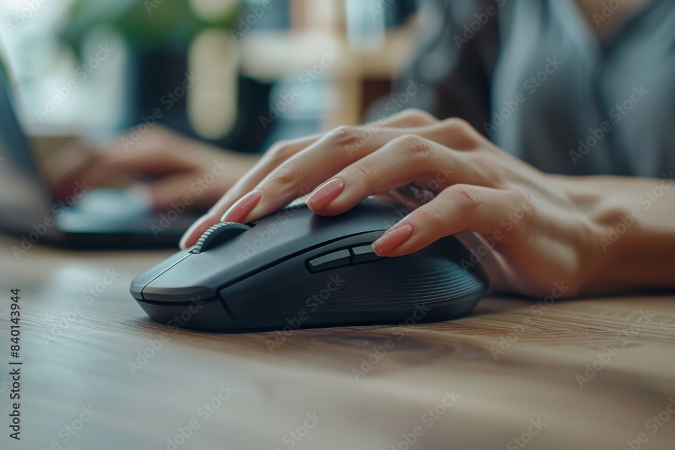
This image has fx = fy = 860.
1. quick q: the mouse scroll wheel under 100 mm from the cam? Write 1 for yes and 0 for no.
0
2. quick q: point (586, 241) under 140 mm from the cam? Write 1 for yes and 0 for no.
0
3. quick q: the computer mouse at (308, 274) under 500 mm from the cam? Write 1 for yes and 0 for no.
1
4. quick q: point (486, 251) under 700 mm from the cam? Write 1 for yes and 0 for no.
1
5. quick q: point (240, 317) under 100 mm from the cam? Write 1 for yes and 0 for no.
0
6. quick q: point (202, 273) under 100 mm from the cam? Write 1 for yes and 0 for no.
0
